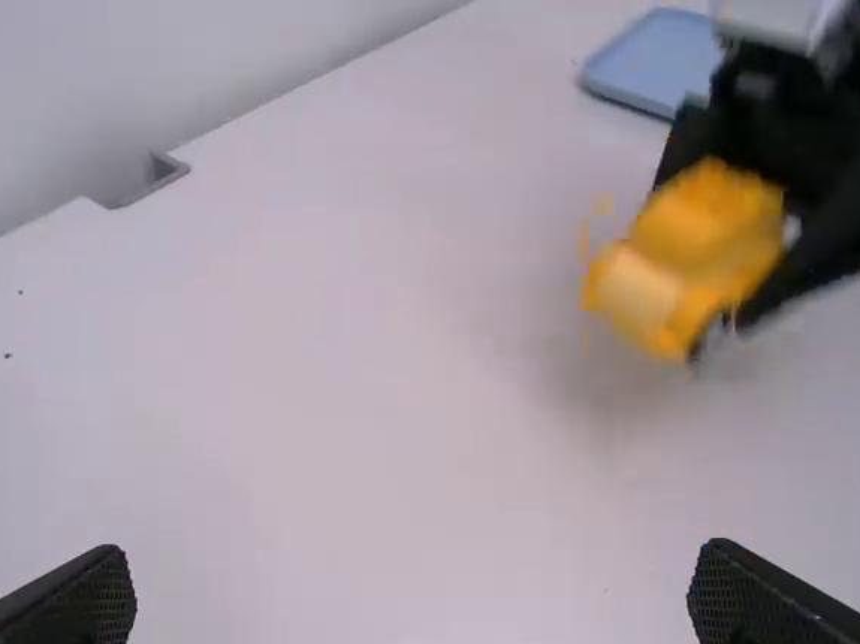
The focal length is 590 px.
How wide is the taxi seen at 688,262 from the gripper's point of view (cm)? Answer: Somewhere near 5.6 centimeters.
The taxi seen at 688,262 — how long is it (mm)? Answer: Estimated 90 millimeters.
